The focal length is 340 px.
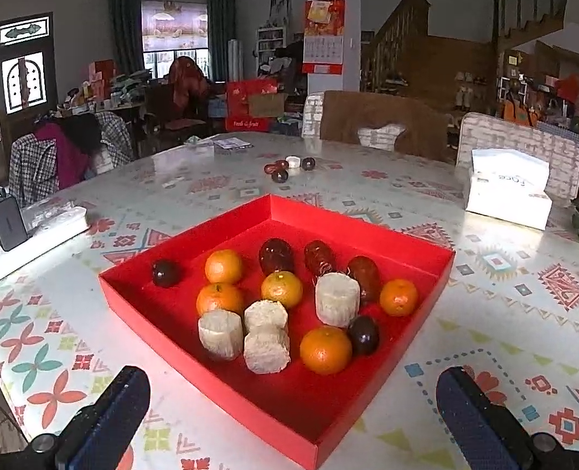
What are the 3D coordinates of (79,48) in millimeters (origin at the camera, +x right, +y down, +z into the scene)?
(-3074, -2863, 3802)

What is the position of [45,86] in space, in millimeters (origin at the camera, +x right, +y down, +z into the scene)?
(-3475, -2240, 3627)

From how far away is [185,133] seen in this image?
3.211m

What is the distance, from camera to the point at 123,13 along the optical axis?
13.218ft

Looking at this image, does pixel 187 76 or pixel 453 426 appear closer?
pixel 453 426

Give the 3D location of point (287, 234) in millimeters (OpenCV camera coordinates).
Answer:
(-3, 0, 391)

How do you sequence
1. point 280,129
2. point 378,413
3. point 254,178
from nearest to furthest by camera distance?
point 378,413 < point 254,178 < point 280,129

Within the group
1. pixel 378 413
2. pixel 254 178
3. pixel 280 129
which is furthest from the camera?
pixel 280 129

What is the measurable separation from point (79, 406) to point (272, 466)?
0.139 metres

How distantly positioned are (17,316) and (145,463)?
231 millimetres

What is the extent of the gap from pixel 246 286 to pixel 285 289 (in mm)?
56

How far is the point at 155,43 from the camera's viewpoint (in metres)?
4.821

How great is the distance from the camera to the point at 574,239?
40.2 cm

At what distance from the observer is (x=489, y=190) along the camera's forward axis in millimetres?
436

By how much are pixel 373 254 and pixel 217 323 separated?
19.3 centimetres

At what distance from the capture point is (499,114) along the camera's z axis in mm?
2134

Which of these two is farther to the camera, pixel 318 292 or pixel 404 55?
pixel 404 55

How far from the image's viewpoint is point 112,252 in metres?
0.367

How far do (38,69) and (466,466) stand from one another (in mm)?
5548

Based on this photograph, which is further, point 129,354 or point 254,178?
point 254,178

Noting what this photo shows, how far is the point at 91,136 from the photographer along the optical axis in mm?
957

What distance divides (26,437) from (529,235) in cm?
60.5

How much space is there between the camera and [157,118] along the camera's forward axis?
10.553 feet
